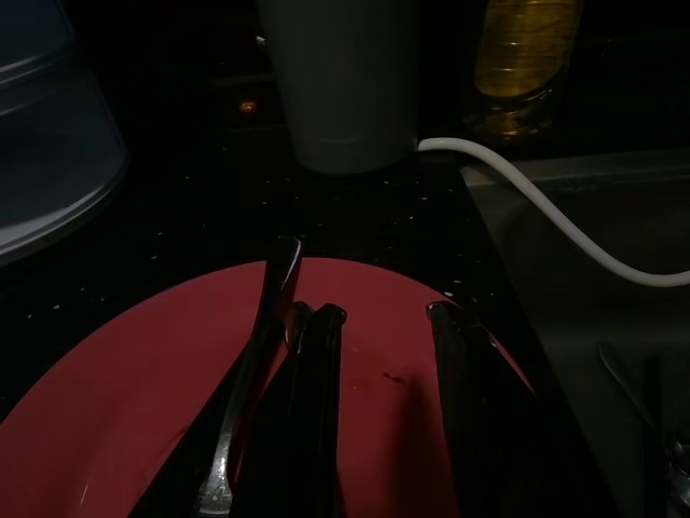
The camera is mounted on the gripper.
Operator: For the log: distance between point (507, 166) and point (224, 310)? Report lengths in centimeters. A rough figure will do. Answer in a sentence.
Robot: Point (224, 310) lies at a distance from point (507, 166) of about 24 cm.
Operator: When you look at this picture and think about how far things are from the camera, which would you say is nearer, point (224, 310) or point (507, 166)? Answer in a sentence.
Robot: Comparing point (224, 310) with point (507, 166), the nearer to the camera is point (224, 310).
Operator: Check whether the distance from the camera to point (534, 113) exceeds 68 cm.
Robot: no
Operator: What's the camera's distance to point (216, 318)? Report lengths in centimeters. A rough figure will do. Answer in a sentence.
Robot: The z-distance from the camera to point (216, 318) is 22 cm.
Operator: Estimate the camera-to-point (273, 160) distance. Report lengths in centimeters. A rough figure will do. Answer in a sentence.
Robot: From the viewpoint of this photo, point (273, 160) is 37 cm away.
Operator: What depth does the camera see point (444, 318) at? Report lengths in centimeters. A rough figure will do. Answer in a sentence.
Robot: The estimated depth of point (444, 318) from the camera is 10 cm.
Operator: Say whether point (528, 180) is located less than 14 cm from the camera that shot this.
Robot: no
